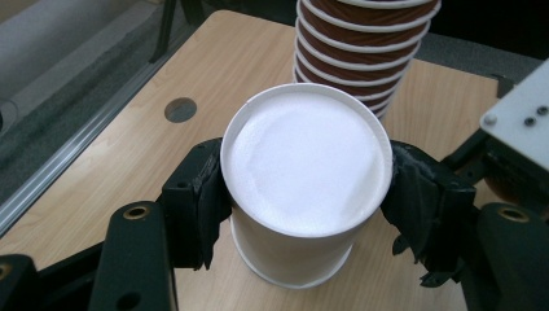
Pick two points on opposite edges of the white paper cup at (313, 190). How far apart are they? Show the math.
Actual size: about 5.1 cm
Opposite edges: (225, 136), (365, 222)
Size in the image = sqrt((365 - 225)^2 + (222 - 136)^2) = 164 px
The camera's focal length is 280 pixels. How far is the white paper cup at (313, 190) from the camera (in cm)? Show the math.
Distance from the camera = focal length * actual size / size in the image = 280 * 5.1 / 164 = 8.7 cm
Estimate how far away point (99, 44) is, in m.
1.53
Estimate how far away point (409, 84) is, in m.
0.43
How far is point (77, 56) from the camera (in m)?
1.48
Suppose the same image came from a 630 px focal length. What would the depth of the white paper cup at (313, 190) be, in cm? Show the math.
Distance from the camera = focal length * actual size / size in the image = 630 * 5.1 / 164 = 19.6 cm
